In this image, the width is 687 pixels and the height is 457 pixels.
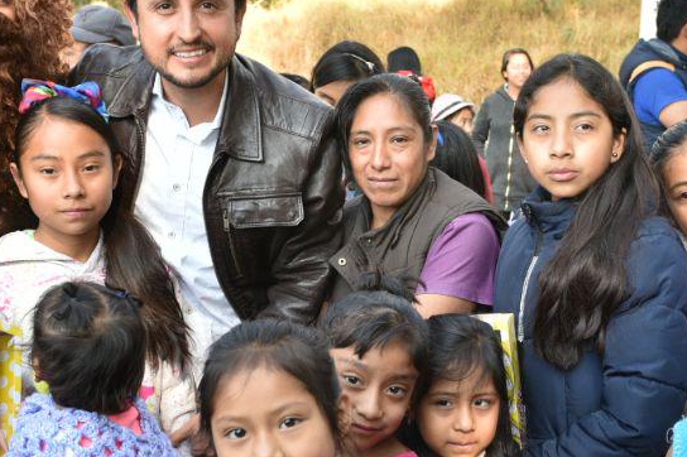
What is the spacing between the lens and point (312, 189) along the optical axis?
3.19 meters

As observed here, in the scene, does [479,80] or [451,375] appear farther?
[479,80]

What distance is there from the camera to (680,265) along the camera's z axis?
2.49 meters

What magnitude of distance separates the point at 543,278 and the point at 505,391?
1.02 ft

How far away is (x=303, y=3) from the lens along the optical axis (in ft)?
53.3

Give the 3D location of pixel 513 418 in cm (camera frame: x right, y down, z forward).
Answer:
(41, 46, 250)

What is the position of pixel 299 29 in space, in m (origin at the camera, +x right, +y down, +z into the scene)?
(-0.61, -2.81, 15.30)

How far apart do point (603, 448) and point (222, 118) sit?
1482mm

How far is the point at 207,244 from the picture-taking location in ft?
10.2

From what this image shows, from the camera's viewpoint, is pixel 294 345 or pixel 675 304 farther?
pixel 675 304

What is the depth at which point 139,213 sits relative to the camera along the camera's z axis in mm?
3138

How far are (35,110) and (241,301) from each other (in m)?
0.79

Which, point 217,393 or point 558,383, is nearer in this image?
point 217,393

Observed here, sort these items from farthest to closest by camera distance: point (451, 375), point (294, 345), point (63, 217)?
point (63, 217), point (451, 375), point (294, 345)

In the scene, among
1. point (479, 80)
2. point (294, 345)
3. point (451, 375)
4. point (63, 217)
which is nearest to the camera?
point (294, 345)

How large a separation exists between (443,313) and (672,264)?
60cm

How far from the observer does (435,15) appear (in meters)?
15.3

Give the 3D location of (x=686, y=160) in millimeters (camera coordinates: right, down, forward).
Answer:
(948, -185, 2884)

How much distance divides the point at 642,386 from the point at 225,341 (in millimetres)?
1021

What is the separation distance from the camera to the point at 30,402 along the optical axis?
2247 mm

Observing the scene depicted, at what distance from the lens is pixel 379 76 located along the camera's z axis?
315 cm

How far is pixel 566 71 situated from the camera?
267 cm

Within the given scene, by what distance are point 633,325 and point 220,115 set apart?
1392 millimetres
